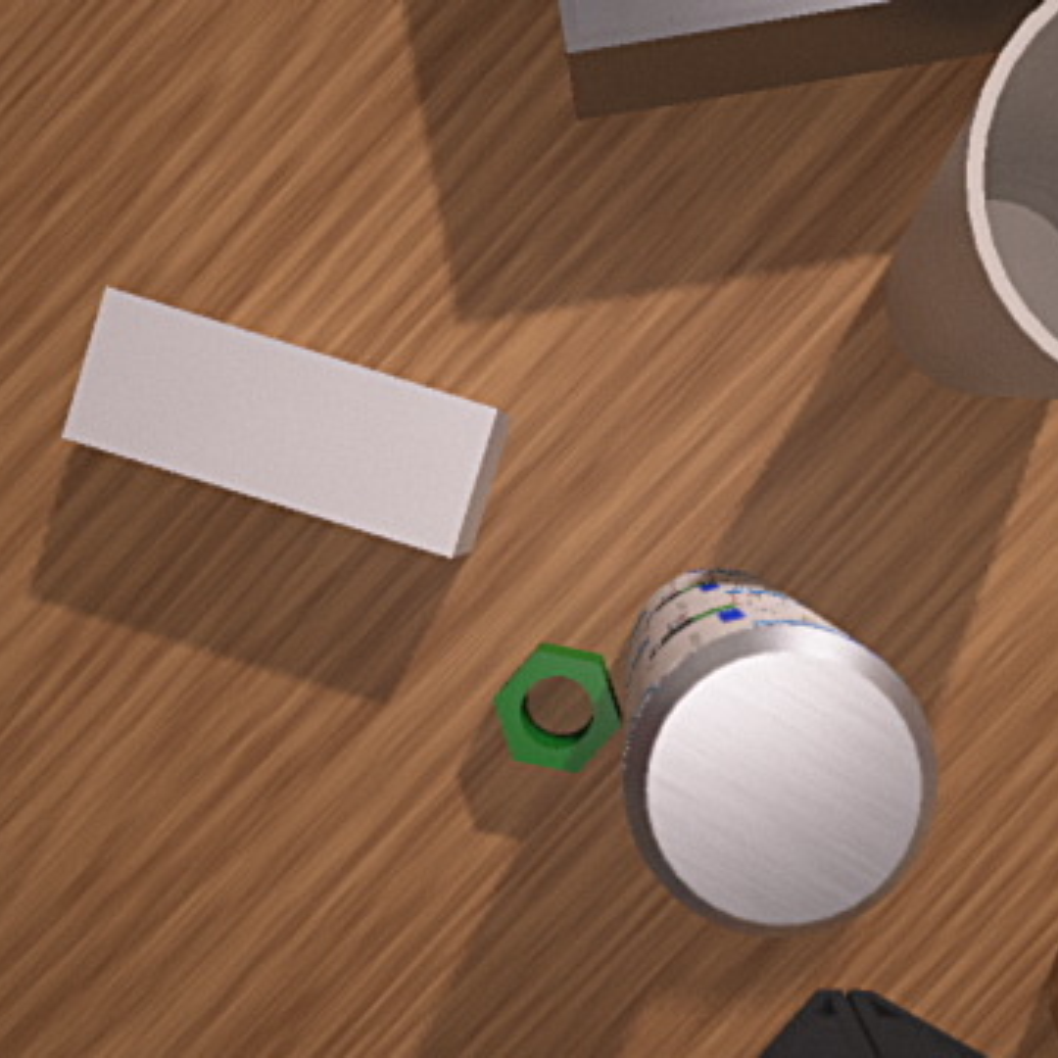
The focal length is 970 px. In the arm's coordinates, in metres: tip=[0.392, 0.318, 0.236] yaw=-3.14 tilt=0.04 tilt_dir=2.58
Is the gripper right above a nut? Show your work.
Nut: pixel (545, 742)
Going straight down, the gripper lands at: (744, 767)
Gap right in the image ≈ -0.059 m
Gap up in the image ≈ 0.009 m
Image right, in the arm's axes = (cos(yaw), sin(yaw)) = (cos(-3.14), sin(-3.14)) = (-1.000, -0.002)
Image up, in the arm's axes = (-sin(yaw), cos(yaw)) = (0.002, -1.000)
Move = gap right × image right + gap up × image up = -0.059 × (-1.000, -0.002) + 0.009 × (0.002, -1.000) = (0.059, -0.009) m
New position = tip + move = (0.392, 0.318) + (0.059, -0.009) = (0.451, 0.309) m
Length of the move = √(0.059² + (-0.009)²) = 0.060 m
Lined up (within 0.02 m)? 0.060 ≥ 0.02, so no
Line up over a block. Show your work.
Block: pixel (286, 424)
Going straight down, the gripper lands at: (744, 767)
Gap right in the image ≈ -0.129 m
Gap up in the image ≈ 0.096 m
Image right, in the arm's axes = (cos(yaw), sin(yaw)) = (cos(-3.14), sin(-3.14)) = (-1.000, -0.002)
Image up, in the arm's axes = (-sin(yaw), cos(yaw)) = (0.002, -1.000)
Move = gap right × image right + gap up × image up = -0.129 × (-1.000, -0.002) + 0.096 × (0.002, -1.000) = (0.129, -0.096) m
New position = tip + move = (0.392, 0.318) + (0.129, -0.096) = (0.521, 0.222) m
Length of the move = √(0.129² + (-0.096)²) = 0.161 m
Lined up already (within 0.02 m)? 0.161 ≥ 0.02, so no
